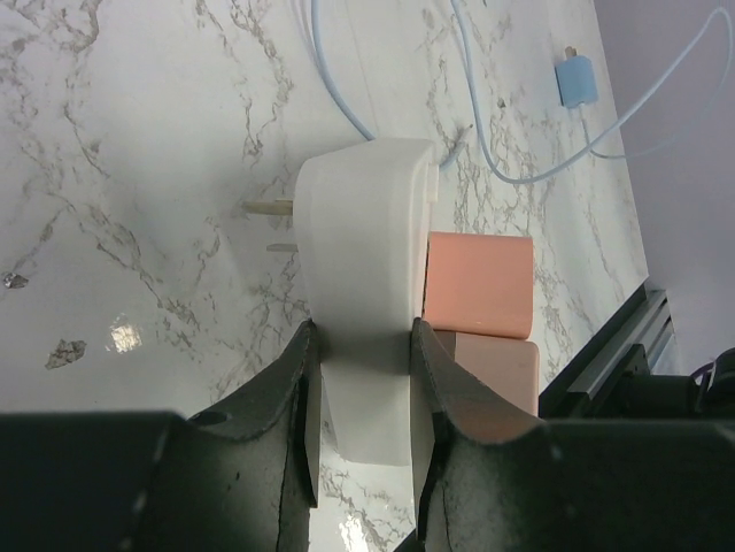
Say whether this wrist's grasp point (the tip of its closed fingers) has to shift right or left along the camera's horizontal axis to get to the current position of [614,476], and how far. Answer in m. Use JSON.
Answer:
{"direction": "right", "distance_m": 0.019}

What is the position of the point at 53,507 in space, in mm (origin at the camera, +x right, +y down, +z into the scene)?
(-22, 16, 31)

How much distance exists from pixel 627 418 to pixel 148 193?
0.470 metres

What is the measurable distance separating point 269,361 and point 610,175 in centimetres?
52.8

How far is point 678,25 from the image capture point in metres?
0.596

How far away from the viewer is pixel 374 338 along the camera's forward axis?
0.435 feet

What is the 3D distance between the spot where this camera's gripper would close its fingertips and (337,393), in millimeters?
23

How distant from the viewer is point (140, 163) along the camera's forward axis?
154 mm

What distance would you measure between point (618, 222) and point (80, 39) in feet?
1.881

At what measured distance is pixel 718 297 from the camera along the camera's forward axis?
648mm

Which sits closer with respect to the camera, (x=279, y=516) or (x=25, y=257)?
(x=279, y=516)

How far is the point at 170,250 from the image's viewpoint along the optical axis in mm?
158

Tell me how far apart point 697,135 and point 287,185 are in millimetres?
652

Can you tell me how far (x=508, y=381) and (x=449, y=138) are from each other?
187mm

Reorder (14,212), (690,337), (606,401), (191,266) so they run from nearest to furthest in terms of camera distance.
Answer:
(14,212), (191,266), (606,401), (690,337)

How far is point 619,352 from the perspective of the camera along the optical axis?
19.37 inches

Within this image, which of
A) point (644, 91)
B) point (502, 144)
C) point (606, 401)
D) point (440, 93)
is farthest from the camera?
point (644, 91)

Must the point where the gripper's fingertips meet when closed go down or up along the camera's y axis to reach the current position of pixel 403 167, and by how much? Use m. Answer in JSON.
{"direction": "up", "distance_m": 0.046}

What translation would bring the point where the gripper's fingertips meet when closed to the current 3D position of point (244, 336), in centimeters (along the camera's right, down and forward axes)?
(-4.9, 0.4, 2.5)

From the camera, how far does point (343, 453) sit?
6.80 inches

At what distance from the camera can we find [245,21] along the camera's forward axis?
0.629ft

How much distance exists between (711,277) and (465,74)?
55.2 centimetres

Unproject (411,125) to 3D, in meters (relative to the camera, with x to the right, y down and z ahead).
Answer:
(0.022, -0.091, 0.268)

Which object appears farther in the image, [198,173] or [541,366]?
[541,366]

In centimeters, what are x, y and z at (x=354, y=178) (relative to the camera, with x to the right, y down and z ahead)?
(-0.5, -2.4, 11.0)

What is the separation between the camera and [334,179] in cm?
11.1

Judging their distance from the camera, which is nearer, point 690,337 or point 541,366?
point 541,366
